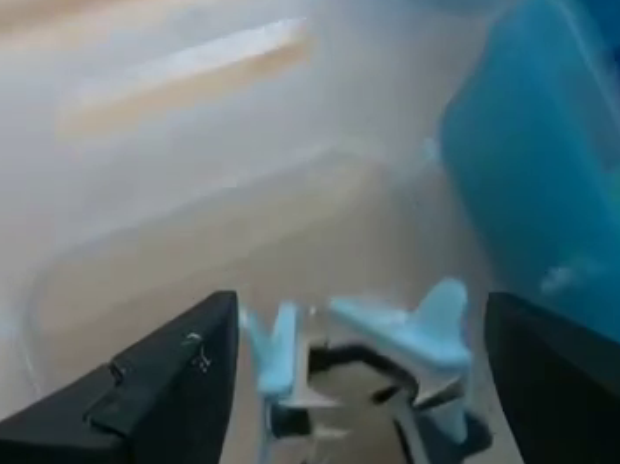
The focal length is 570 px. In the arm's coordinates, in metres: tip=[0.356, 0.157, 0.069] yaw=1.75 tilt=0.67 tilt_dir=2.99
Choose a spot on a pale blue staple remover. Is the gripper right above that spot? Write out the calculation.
Pale blue staple remover: pixel (438, 328)
Spot straight below the gripper: (332, 335)
Error right in the picture ~ 0.022 m
Error up in the picture ~ 0.001 m
Picture right, in the arm's axes = (cos(yaw), sin(yaw)) = (cos(1.75), sin(1.75)) = (-0.178, 0.984)
Picture up, in the arm's axes = (-sin(yaw), cos(yaw)) = (-0.984, -0.178)
Move = error right * picture right + error up * picture up = 0.022 * (-0.178, 0.984) + 0.001 * (-0.984, -0.178) = (-0.005, 0.021) m
Goal = tip + move = (0.356, 0.157) + (-0.005, 0.021) = (0.351, 0.178) m
Length of the move = sqrt((-0.005)**2 + 0.021**2) = 0.022 m
Lined up (within 0.02 m)? 0.022 >= 0.02, so no
